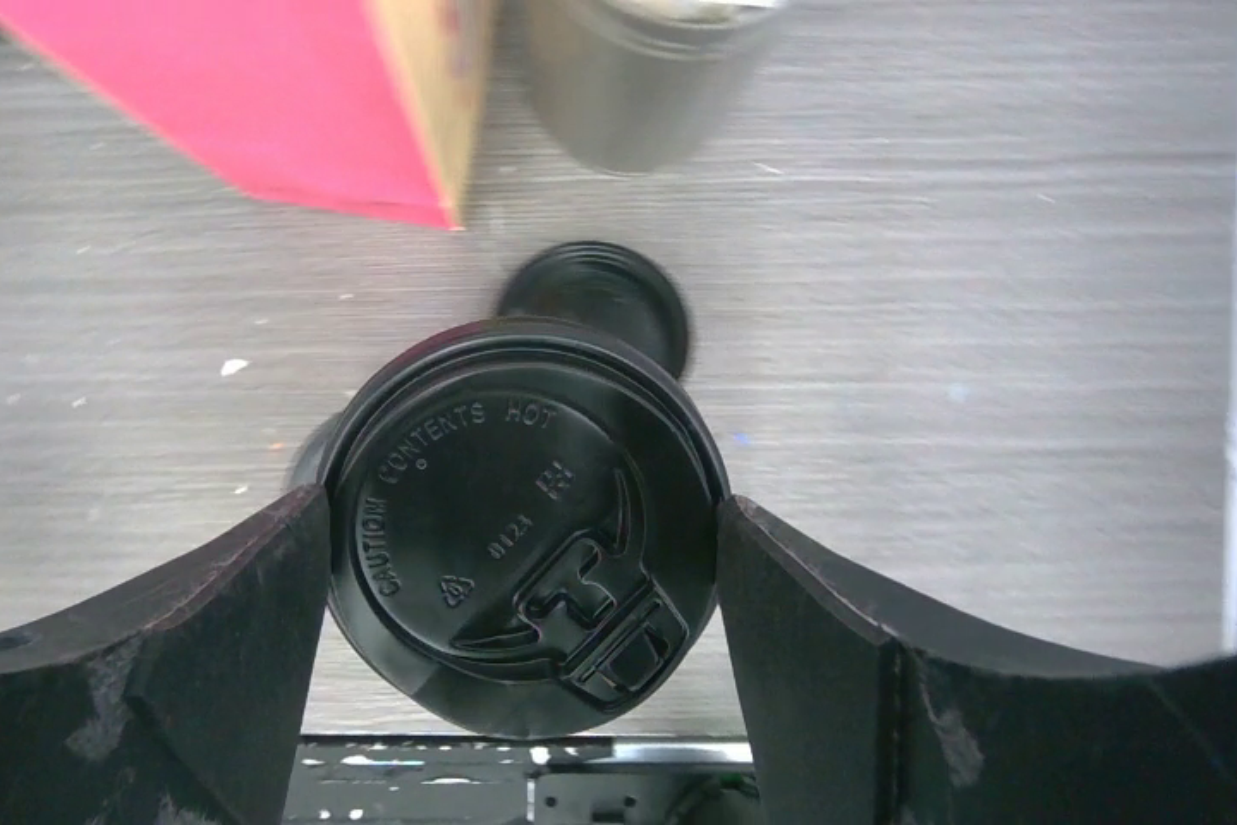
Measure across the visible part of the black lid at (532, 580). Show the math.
Actual size ~ 8.7 cm
Edges: (511, 320), (545, 737)
Size in pixels = sqrt((545 - 511)**2 + (737 - 320)**2) = 418 px
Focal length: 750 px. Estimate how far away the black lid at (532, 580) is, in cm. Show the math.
Distance from the camera = focal length * actual size / size in pixels = 750 * 8.7 / 418 = 15.6 cm
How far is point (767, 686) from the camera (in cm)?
11.4
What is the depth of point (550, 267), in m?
0.351
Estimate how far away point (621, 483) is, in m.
0.148
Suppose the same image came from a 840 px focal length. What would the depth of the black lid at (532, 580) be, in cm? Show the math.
Distance from the camera = focal length * actual size / size in pixels = 840 * 8.7 / 418 = 17.5 cm
